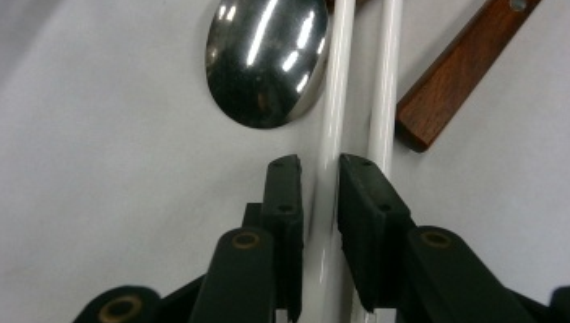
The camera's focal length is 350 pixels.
Input: At what distance from the camera does the surface at (158, 187) appear?
Output: 0.109 meters.
Input: Say which is more distant from the camera: the surface at (546, 317) or the surface at (0, 177).
Output: The surface at (0, 177).
Input: Can you tell how far the surface at (78, 265) is from the camera?
Output: 0.104 meters.
Input: I want to know how far the surface at (78, 265) is from the surface at (546, 317).
Output: 0.114 meters.
Input: Give the depth of the surface at (168, 239) relative to the camera.
Output: 0.107 meters.
Input: Tell me the distance from the viewpoint to the surface at (291, 143).
Output: 0.114 meters.
Input: I'd like the distance from the camera to the surface at (364, 150).
Output: 0.112 meters.
